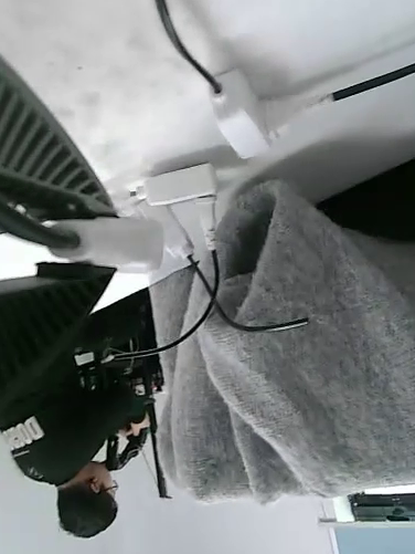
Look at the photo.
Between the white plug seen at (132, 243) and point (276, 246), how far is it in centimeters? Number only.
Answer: 19.0
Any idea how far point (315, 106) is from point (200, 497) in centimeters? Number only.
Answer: 28.7
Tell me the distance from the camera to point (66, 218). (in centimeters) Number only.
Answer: 11.9
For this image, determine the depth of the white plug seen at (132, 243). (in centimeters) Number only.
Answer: 12.6
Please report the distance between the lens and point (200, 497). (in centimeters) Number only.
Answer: 38.1
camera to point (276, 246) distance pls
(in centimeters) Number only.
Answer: 30.6
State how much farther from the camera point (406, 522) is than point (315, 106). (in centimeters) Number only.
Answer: 132.3
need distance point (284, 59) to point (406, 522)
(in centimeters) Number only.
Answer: 169.3
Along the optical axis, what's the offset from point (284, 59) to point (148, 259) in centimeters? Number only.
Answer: -10.6
